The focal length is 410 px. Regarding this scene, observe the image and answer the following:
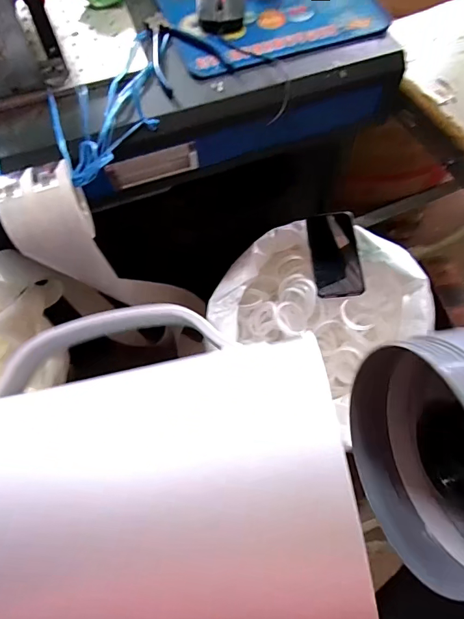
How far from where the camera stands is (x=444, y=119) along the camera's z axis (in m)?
0.53

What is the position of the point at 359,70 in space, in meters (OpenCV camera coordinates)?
(0.149, -0.279, 0.478)

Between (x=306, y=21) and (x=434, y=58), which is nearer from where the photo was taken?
(x=306, y=21)

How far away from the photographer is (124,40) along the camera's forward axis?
49.6cm

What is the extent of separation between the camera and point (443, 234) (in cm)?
128.0

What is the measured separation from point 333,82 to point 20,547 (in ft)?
1.76

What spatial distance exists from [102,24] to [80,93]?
14.3 centimetres

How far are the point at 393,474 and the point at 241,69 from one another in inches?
17.70

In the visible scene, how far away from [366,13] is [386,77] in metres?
0.08

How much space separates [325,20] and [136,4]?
0.790 ft

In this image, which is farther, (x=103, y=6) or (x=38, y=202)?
(x=103, y=6)

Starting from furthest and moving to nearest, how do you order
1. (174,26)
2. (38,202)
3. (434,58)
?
(434,58)
(174,26)
(38,202)

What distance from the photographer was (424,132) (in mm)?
565

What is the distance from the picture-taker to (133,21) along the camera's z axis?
506 millimetres

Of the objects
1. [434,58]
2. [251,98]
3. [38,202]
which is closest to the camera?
[38,202]

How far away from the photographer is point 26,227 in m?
0.40

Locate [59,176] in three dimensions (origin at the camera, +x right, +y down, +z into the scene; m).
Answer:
(-0.167, -0.129, 0.396)

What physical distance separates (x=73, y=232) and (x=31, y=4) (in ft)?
0.71

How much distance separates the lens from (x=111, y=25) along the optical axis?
0.50m

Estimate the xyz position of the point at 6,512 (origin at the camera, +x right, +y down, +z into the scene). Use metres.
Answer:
(-0.148, 0.133, 0.269)

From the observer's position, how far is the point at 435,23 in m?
0.63

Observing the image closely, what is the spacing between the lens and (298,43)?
48.5 cm

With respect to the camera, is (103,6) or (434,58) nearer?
(103,6)
